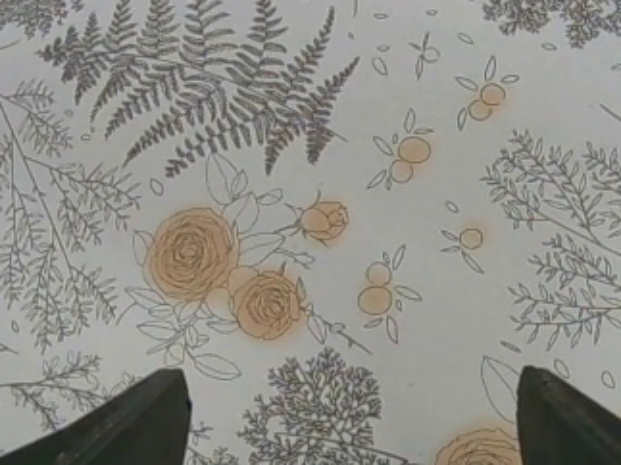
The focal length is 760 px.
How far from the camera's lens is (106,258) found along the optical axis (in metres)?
0.322

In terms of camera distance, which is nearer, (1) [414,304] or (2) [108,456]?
(2) [108,456]

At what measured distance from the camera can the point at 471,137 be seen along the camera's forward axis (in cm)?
28.9

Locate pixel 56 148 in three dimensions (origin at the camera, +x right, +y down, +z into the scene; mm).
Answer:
(-113, -37, 350)

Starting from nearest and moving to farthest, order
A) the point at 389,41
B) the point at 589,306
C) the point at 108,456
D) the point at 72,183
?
the point at 108,456 < the point at 589,306 < the point at 389,41 < the point at 72,183

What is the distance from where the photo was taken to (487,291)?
26.7 cm

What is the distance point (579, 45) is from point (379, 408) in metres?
0.157

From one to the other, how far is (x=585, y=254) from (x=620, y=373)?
43mm

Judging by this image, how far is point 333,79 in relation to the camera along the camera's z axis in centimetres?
31.6

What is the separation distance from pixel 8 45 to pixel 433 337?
0.833 ft

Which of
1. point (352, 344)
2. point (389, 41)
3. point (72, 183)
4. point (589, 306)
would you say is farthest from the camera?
point (72, 183)

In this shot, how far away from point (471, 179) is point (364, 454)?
10.9cm

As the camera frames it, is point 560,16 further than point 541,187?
Yes

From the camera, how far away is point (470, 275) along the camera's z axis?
0.271 m

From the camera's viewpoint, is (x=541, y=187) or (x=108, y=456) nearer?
(x=108, y=456)

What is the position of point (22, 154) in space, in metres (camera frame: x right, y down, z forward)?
(-0.131, -0.035, 0.355)

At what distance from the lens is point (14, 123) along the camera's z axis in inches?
14.25

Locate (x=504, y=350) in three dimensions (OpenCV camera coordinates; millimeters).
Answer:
(68, 41, 258)

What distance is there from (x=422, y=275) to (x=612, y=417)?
0.548ft

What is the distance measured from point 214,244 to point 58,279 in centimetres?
7.2

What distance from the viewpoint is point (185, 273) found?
0.308 m

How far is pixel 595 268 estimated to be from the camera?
0.847ft

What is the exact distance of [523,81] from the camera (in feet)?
0.950
